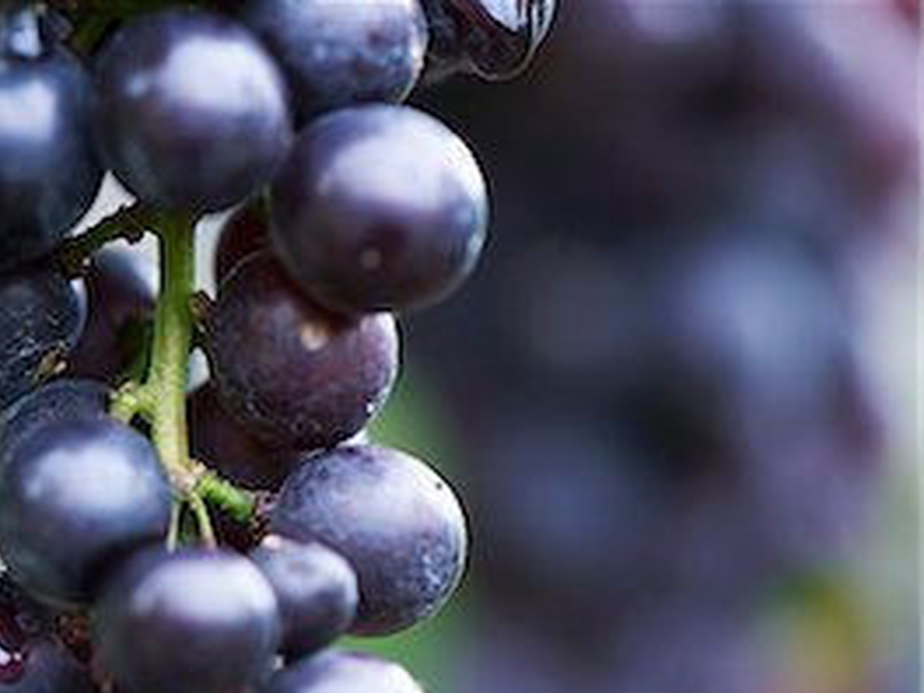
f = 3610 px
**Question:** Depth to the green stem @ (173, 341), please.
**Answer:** Close to 27.0 centimetres.

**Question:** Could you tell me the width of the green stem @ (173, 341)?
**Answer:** 0.3 centimetres

